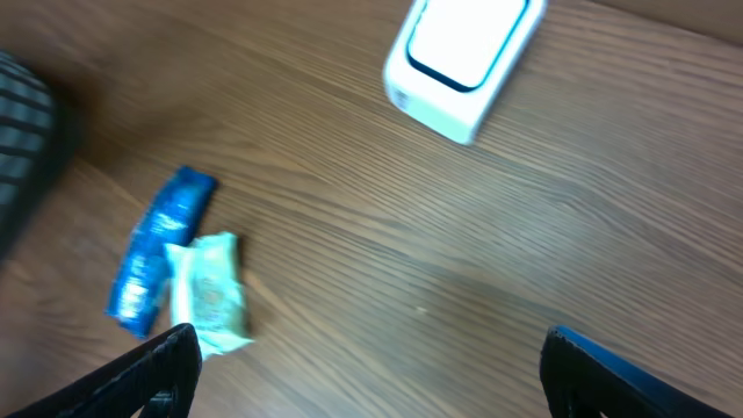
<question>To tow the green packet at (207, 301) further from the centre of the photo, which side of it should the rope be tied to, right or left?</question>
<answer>Left.</answer>
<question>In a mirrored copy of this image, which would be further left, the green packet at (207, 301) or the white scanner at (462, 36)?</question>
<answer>The white scanner.</answer>
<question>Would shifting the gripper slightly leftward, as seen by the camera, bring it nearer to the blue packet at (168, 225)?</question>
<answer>Yes.</answer>
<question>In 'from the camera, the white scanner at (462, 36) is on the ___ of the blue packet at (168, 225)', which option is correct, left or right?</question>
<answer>Right.</answer>
